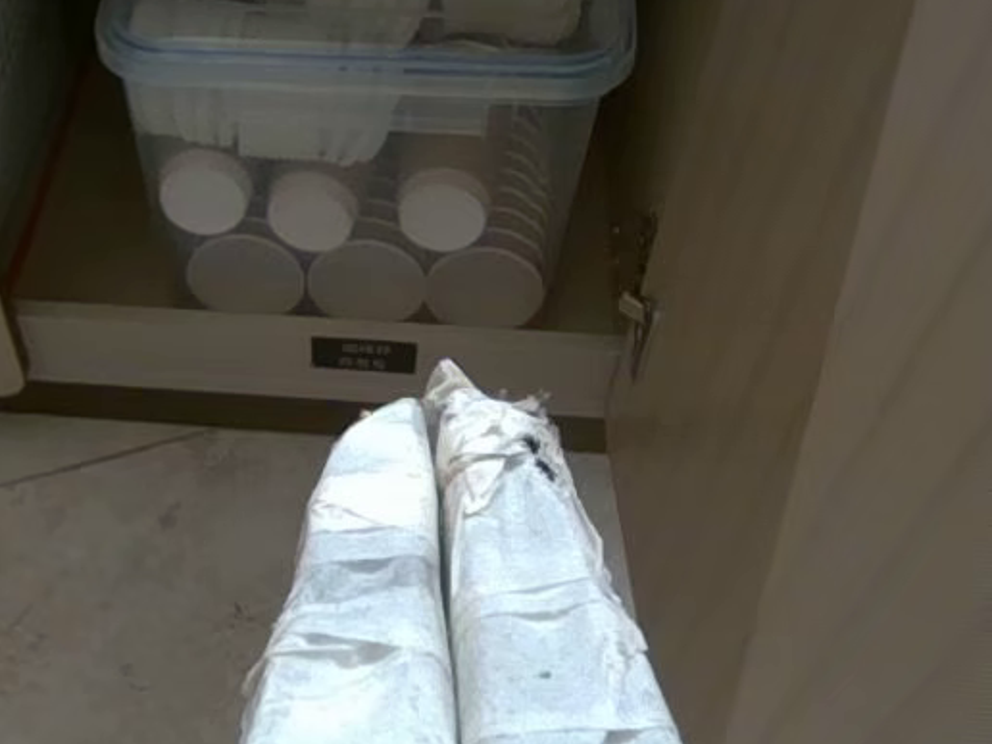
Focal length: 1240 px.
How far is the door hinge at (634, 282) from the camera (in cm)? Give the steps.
Real size: about 10.1 cm
Edges: (633, 218), (636, 379)
Size in pixels = sqrt((636 - 633)^2 + (379 - 218)^2) = 161 px
Distance = focal length * real size / size in pixels = 1240 * 10.1 / 161 = 77.8 cm
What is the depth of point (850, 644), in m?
0.47
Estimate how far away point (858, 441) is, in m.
0.46
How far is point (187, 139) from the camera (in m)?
0.75
